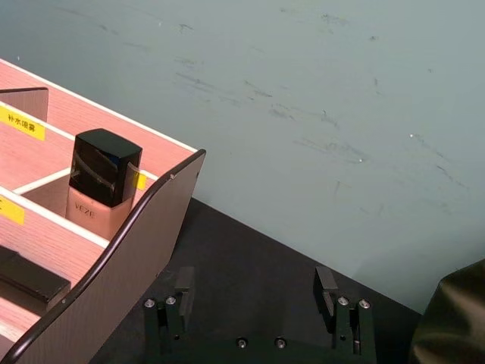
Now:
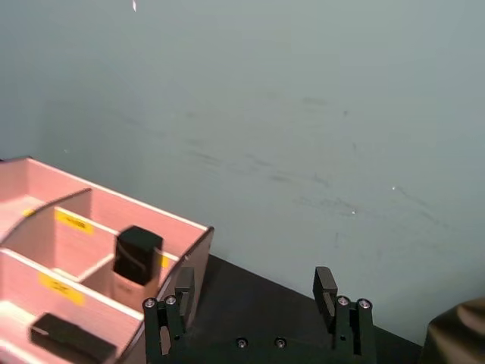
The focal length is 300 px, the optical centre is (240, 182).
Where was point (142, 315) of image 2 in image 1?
[106, 243]
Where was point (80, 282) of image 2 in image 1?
[22, 195]
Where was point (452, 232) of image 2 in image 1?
[465, 191]
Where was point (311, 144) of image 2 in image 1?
[324, 74]
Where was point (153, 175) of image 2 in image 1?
[129, 98]
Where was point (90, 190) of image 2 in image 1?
[45, 89]
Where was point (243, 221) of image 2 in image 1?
[232, 161]
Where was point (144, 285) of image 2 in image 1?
[112, 207]
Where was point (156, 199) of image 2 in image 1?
hidden
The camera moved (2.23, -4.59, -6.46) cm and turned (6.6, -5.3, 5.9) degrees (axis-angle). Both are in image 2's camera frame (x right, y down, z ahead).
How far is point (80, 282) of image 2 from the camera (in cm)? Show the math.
Match in image 1: (22, 195)
Lens distortion: small
With the camera's turn undone = (22, 195) rotated by (-6.6, 5.3, -5.9) degrees = (63, 248)
Shift in y = 248 - 282 = -34 px
Pixels from centre = 248 - 182 = 66 px
Depth = (focal length * move down - pixels from centre * move ahead) / shift = (300 * (-4.59) - 66 * (-6.46)) / (-34) = (-1377 - (-426.36)) / (-34) = -950.64 / (-34) = 28.0 cm
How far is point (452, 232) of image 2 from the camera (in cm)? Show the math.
Match in image 1: (465, 191)
Lens distortion: small
With the camera's turn undone = (465, 191) rotated by (-6.6, 5.3, -5.9) degrees = (515, 201)
Shift in x = 515 - 452 = 63 px
Pixels from centre = 515 - 240 = 275 px
Depth = (focal length * move right - pixels from centre * move ahead) / shift = (300 * 2.23 - 275 * (-6.46)) / 63 = (669 - (-1776.5)) / 63 = 2445.5 / 63 = 38.8 cm
